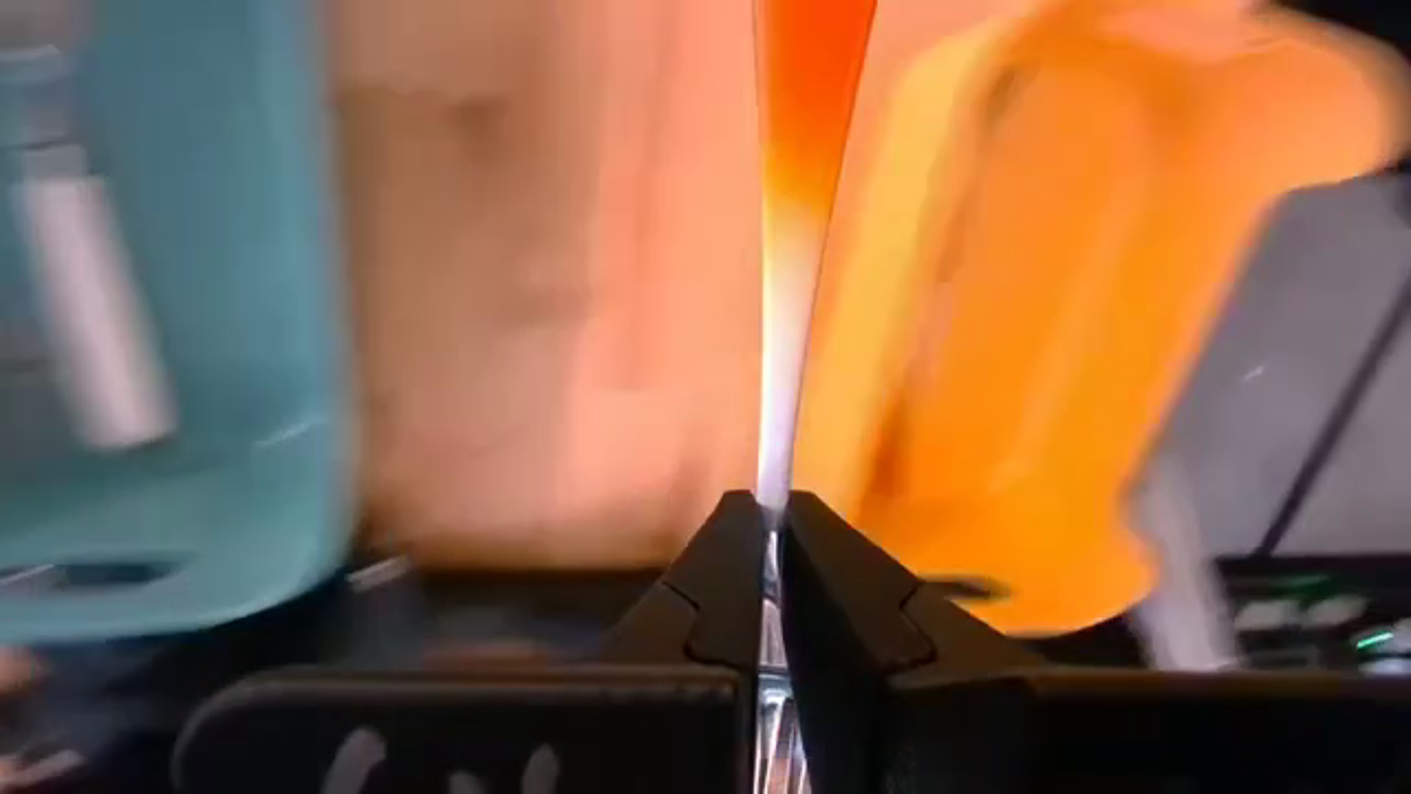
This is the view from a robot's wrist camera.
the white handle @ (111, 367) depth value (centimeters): 22.0
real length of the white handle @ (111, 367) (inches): 3.3
